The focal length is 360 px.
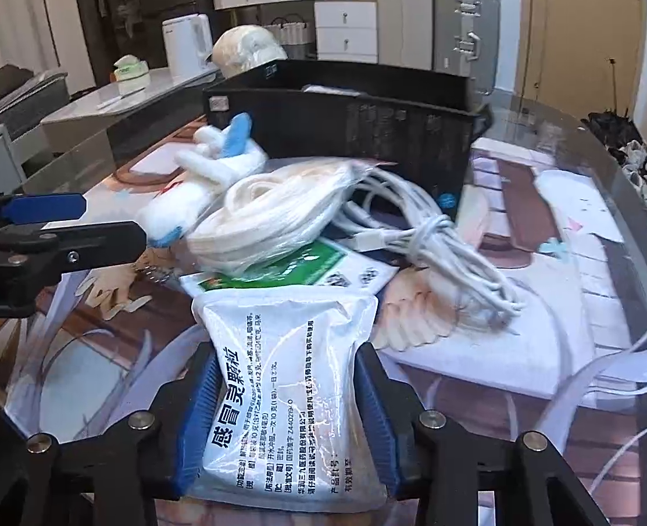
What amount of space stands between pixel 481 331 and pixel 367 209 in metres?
0.099

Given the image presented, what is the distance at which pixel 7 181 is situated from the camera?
505mm

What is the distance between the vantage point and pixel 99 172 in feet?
0.991

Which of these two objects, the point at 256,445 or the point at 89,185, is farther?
the point at 89,185

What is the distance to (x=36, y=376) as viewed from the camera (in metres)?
0.128

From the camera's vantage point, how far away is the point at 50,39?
2.056 m

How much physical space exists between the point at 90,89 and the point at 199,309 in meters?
2.308

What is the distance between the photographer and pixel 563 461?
5.8 cm

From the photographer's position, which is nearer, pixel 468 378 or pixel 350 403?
pixel 350 403

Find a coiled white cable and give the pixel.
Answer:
(432, 235)

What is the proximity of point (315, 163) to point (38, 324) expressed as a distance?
0.183m

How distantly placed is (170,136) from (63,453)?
14.23 inches

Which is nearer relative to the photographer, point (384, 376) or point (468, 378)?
point (384, 376)

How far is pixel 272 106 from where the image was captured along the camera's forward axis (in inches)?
8.04

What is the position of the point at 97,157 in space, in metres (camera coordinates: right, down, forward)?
(-0.254, -0.122, 0.336)

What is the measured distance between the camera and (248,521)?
9.4cm

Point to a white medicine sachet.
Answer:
(286,380)

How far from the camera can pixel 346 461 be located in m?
0.094

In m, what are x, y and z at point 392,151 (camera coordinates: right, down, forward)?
(0.040, -0.064, 0.197)
